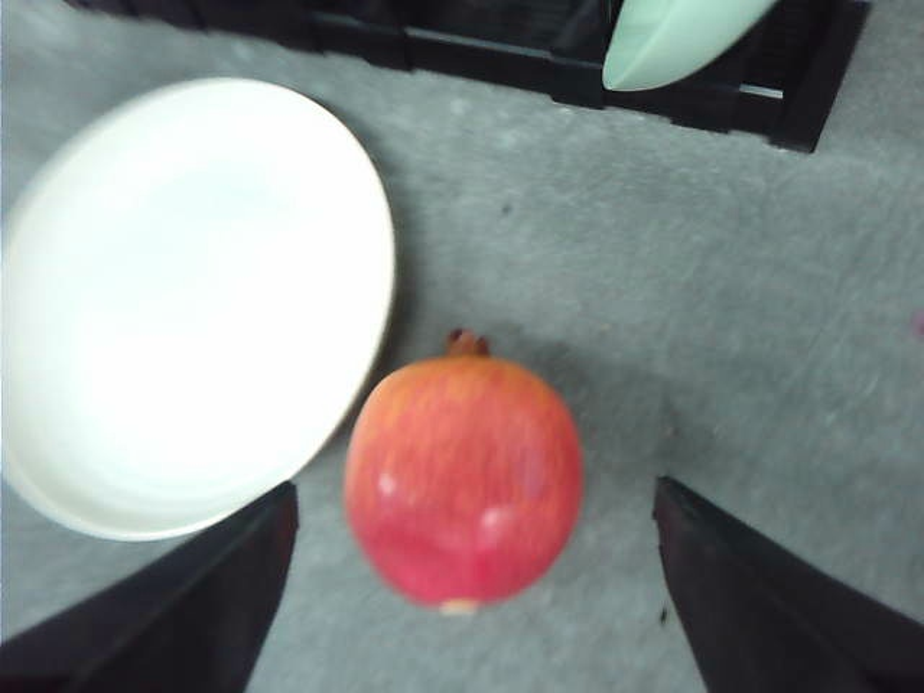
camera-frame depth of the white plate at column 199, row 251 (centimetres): 30.6
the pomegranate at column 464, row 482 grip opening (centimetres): 7.4
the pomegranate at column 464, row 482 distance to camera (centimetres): 17.9
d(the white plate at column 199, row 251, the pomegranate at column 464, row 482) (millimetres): 196
